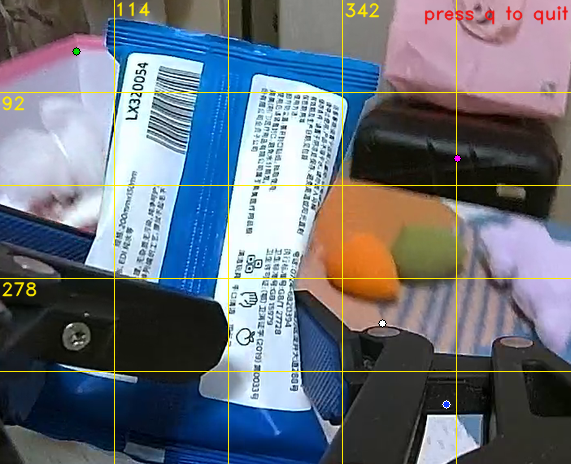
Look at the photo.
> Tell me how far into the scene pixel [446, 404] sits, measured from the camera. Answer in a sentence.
It's roughly 9.9 centimeters from the lens.
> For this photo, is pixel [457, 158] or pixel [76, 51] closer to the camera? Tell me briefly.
pixel [76, 51]
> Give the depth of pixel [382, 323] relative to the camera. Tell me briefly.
Roughly 36.8 centimeters from the viewpoint.
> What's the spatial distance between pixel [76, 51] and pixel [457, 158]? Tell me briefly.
64.6 centimeters
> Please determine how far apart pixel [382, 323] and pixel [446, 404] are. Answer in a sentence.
They're about 27.2 centimeters apart.
